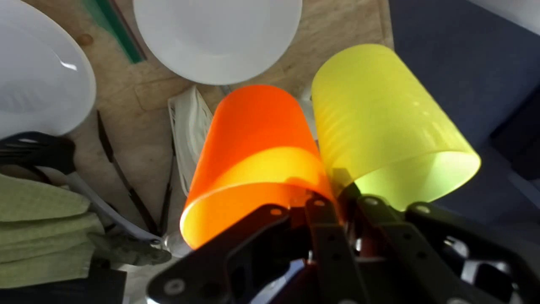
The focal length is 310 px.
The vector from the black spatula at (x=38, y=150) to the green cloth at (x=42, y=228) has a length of 12.5 cm.
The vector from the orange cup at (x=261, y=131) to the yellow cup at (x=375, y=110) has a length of 5.9 cm.
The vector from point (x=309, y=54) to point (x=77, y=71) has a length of 26.8 cm.
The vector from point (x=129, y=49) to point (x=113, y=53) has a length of 1.7 cm.
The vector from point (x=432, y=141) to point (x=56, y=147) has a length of 41.1 cm.
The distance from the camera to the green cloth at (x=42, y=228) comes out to 42.1 cm.
